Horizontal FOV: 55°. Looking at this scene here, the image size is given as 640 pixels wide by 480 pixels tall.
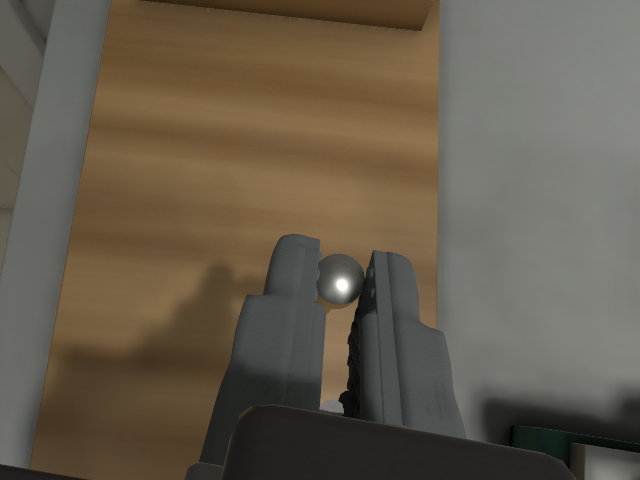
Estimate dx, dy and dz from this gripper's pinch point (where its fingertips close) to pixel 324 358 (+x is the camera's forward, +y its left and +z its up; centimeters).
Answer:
(11.6, 0.2, -4.0)

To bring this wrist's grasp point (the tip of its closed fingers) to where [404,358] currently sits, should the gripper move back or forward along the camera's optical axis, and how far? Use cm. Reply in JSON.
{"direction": "back", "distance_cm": 4.3}

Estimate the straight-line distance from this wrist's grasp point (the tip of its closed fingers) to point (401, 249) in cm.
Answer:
13.7

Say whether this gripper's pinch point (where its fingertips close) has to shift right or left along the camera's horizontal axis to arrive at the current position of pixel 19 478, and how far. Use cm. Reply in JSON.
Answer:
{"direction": "left", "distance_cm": 3.7}

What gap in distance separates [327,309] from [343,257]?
0.109 ft

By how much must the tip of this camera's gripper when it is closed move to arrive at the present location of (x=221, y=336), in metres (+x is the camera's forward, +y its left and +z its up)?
(0.114, 0.048, -0.030)

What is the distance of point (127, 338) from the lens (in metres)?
0.27

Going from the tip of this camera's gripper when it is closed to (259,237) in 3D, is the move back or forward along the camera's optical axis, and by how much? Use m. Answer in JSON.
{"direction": "forward", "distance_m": 0.128}

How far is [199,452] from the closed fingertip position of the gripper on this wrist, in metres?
0.14

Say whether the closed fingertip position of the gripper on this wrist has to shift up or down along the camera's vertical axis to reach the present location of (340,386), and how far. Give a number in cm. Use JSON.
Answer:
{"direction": "down", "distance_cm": 5.2}

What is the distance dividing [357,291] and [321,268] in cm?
1.1

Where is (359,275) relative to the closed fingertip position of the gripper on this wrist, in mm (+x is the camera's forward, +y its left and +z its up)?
(-5, -6, 4)

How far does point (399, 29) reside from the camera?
1.055ft

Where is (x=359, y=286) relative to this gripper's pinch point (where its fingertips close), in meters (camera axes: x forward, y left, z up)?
(-0.005, -0.006, 0.001)

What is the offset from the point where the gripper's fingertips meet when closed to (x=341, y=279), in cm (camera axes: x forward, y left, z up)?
(-0.7, -0.1, 0.3)

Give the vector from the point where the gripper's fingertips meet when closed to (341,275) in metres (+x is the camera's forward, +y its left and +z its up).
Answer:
(-0.006, -0.001, 0.004)

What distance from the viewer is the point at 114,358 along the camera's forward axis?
0.27m

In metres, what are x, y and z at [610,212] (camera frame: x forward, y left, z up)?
(0.314, -0.149, 0.014)

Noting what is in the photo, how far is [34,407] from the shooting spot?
0.868 feet
